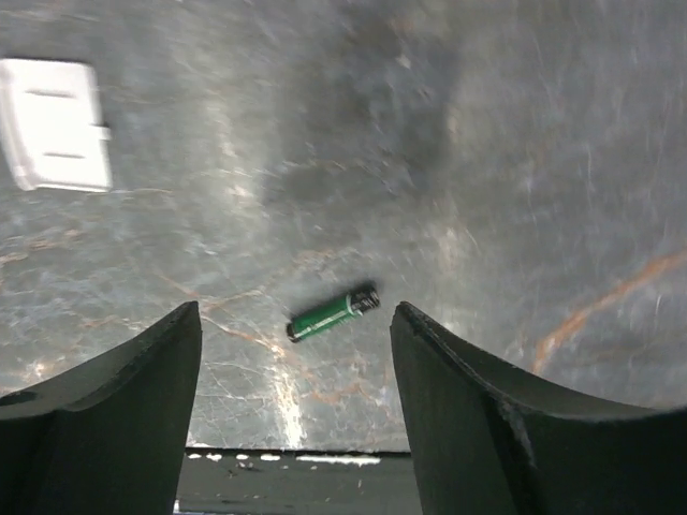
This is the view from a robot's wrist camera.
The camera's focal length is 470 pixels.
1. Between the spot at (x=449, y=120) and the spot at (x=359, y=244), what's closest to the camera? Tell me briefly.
The spot at (x=449, y=120).
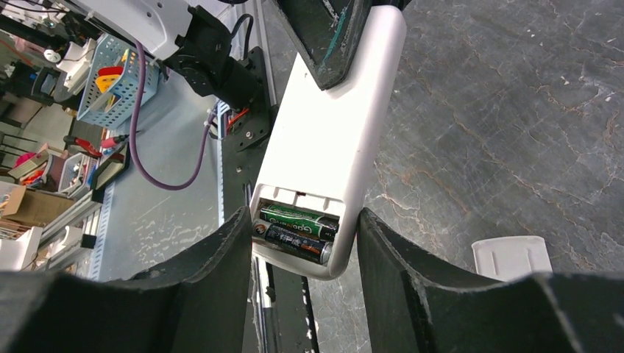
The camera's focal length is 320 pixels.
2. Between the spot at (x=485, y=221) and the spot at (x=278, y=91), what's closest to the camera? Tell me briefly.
The spot at (x=485, y=221).
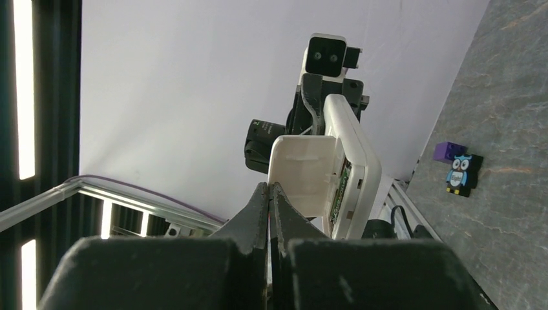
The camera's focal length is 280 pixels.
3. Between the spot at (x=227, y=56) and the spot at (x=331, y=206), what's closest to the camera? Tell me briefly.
The spot at (x=331, y=206).
